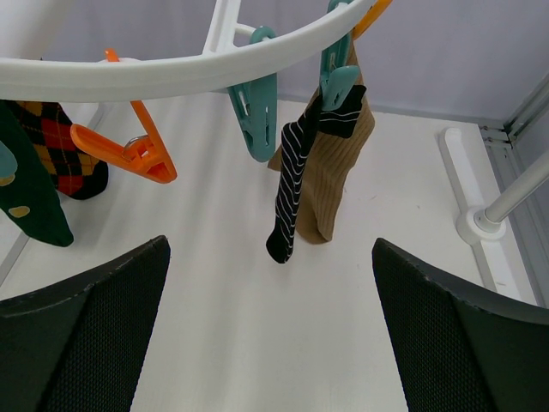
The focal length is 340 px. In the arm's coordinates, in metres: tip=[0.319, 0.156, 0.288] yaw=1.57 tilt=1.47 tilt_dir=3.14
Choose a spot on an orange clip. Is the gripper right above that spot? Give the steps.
Orange clip: at (143, 156)
Going straight down, the gripper lands at: (262, 358)
Error right in the picture: about -0.060 m
Error up in the picture: about 0.038 m
Picture right, in the arm's axes = (cos(yaw), sin(yaw)) = (cos(1.57), sin(1.57)) = (0.001, 1.000)
Picture up, in the arm's axes = (-sin(yaw), cos(yaw)) = (-1.000, 0.001)
Move = error right * picture right + error up * picture up = -0.060 * (0.001, 1.000) + 0.038 * (-1.000, 0.001) = (-0.038, -0.060) m
Goal = tip + move = (0.319, 0.156) + (-0.038, -0.060) = (0.281, 0.096) m
Distance to move = sqrt((-0.038)^2 + (-0.060)^2) = 0.071 m
Lined up (within 0.02 m)? 0.071 >= 0.02, so no
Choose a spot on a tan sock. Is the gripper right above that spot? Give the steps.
Tan sock: at (334, 154)
Going straight down, the gripper lands at: (262, 358)
Error right in the picture: about 0.058 m
Error up in the picture: about 0.133 m
Picture right, in the arm's axes = (cos(yaw), sin(yaw)) = (cos(1.57), sin(1.57)) = (0.001, 1.000)
Picture up, in the arm's axes = (-sin(yaw), cos(yaw)) = (-1.000, 0.001)
Move = error right * picture right + error up * picture up = 0.058 * (0.001, 1.000) + 0.133 * (-1.000, 0.001) = (-0.133, 0.058) m
Goal = tip + move = (0.319, 0.156) + (-0.133, 0.058) = (0.186, 0.214) m
Distance to move = sqrt((-0.133)^2 + 0.058^2) = 0.145 m
Lined up (within 0.02 m)? 0.145 >= 0.02, so no
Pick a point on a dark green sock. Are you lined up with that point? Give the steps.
Dark green sock: at (29, 201)
Going straight down, the gripper lands at: (262, 358)
Error right in the picture: about -0.223 m
Error up in the picture: about 0.109 m
Picture right, in the arm's axes = (cos(yaw), sin(yaw)) = (cos(1.57), sin(1.57)) = (0.001, 1.000)
Picture up, in the arm's axes = (-sin(yaw), cos(yaw)) = (-1.000, 0.001)
Move = error right * picture right + error up * picture up = -0.223 * (0.001, 1.000) + 0.109 * (-1.000, 0.001) = (-0.109, -0.223) m
Goal = tip + move = (0.319, 0.156) + (-0.109, -0.223) = (0.210, -0.067) m
Distance to move = sqrt((-0.109)^2 + (-0.223)^2) = 0.248 m
Lined up (within 0.02 m)? 0.248 >= 0.02, so no
